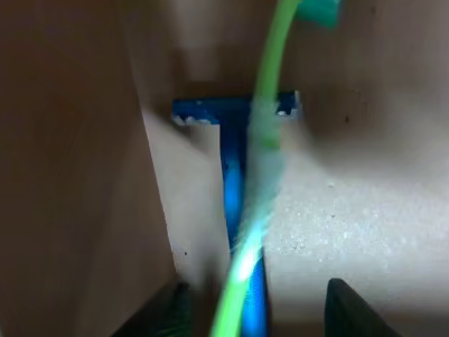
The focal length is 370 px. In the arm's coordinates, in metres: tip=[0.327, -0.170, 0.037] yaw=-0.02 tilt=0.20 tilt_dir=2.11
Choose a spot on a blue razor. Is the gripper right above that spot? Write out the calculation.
Blue razor: pixel (235, 146)
Going straight down, the gripper lands at: (257, 223)
Offset right in the image ≈ -0.007 m
Offset up in the image ≈ 0.034 m
Image right, in the arm's axes = (cos(yaw), sin(yaw)) = (cos(-0.02), sin(-0.02)) = (1.000, -0.020)
Image up, in the arm's axes = (-sin(yaw), cos(yaw)) = (0.020, 1.000)
Move = offset right * image right + offset up * image up = -0.007 * (1.000, -0.020) + 0.034 * (0.020, 1.000) = (-0.006, 0.034) m
Goal = tip + move = (0.327, -0.170) + (-0.006, 0.034) = (0.321, -0.136) m
Length of the move = sqrt((-0.006)^2 + 0.034^2) = 0.035 m
Lined up (within 0.02 m)? 0.035 >= 0.02, so no
